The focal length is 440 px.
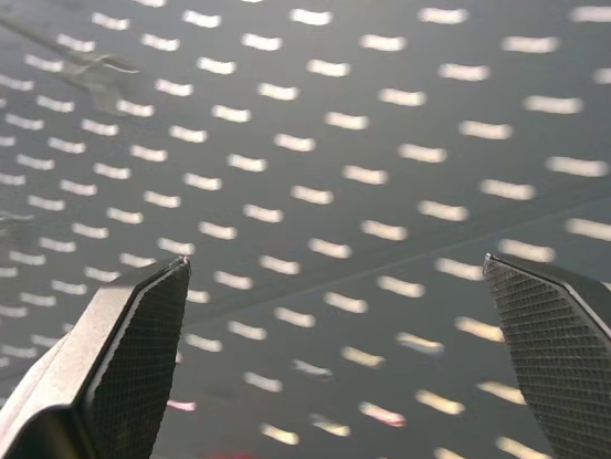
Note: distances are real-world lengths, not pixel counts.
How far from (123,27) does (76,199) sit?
0.295 feet

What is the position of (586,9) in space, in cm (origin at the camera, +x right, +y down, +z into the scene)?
(9.8, -7.7, 15.0)

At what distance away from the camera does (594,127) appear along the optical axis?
14.9 cm

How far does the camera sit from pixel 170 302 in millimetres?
88

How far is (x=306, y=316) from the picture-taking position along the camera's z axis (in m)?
0.186

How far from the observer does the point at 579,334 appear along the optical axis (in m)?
0.071

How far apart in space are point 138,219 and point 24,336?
101 millimetres

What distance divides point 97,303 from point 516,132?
0.149 m

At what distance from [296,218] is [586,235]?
10.8 cm

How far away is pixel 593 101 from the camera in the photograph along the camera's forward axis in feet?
0.491

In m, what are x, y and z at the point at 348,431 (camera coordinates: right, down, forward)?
(0.018, 0.084, 0.180)

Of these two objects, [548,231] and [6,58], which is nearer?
[548,231]

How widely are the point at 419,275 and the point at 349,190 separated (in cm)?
4.4

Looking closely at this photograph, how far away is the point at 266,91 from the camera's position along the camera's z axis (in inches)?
7.53

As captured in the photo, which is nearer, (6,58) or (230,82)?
(230,82)

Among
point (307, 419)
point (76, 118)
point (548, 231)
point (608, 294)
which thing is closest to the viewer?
point (608, 294)

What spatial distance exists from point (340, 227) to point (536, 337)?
0.104 m

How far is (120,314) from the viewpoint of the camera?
0.071m

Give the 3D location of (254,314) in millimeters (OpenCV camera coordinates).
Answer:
(-23, 38, 194)

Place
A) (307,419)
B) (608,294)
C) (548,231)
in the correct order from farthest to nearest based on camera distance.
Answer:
(307,419)
(548,231)
(608,294)

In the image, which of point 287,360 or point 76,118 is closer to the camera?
point 287,360

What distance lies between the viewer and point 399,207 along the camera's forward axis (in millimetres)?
173

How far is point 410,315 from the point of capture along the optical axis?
0.171m
